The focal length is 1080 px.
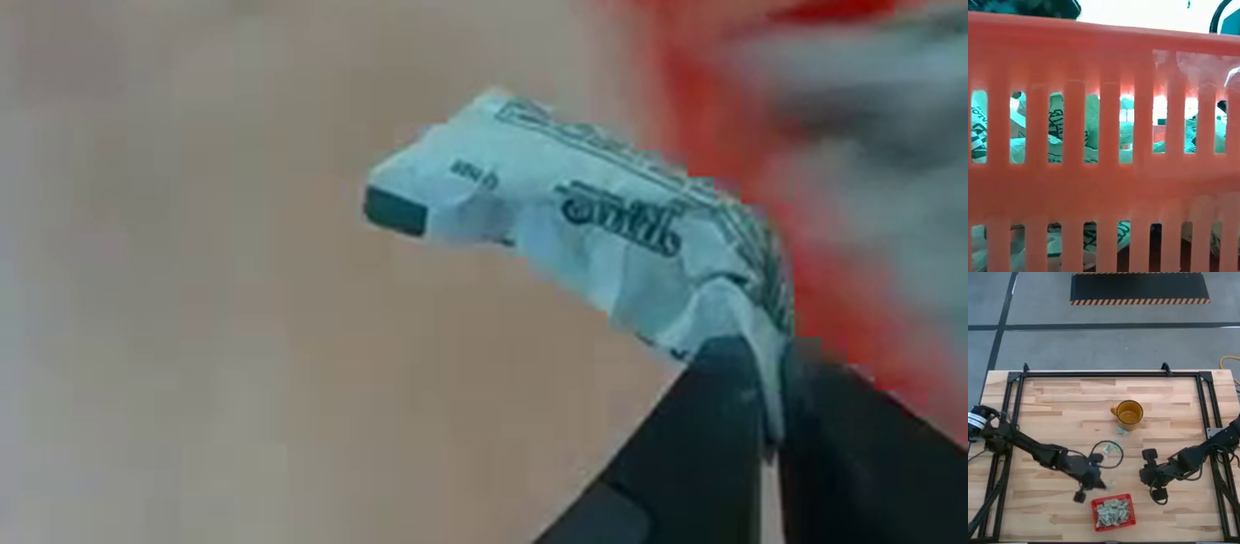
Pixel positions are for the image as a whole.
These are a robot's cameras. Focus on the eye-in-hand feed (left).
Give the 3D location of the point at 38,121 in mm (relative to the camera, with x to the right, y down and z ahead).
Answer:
(-87, -31, 232)

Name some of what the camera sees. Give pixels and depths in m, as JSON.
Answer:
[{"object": "single crumpled packet", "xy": [566, 214], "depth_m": 0.115}]

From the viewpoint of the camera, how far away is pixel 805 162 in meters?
0.177

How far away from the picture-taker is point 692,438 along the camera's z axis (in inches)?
3.19

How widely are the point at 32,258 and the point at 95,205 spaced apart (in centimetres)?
1.5

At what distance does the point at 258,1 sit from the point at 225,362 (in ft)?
0.296

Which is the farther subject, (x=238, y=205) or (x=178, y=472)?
(x=238, y=205)

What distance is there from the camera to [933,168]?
0.173 metres

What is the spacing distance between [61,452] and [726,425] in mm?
141

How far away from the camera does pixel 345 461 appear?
0.190 m

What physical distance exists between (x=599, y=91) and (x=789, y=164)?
0.214 ft

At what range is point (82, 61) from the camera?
240mm

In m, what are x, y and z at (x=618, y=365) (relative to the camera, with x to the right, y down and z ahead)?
(0.025, 0.017, 0.197)

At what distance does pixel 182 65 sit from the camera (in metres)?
0.239

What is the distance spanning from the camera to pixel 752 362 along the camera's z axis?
9.8 cm

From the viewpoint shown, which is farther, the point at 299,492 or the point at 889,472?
the point at 299,492

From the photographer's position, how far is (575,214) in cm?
11.5
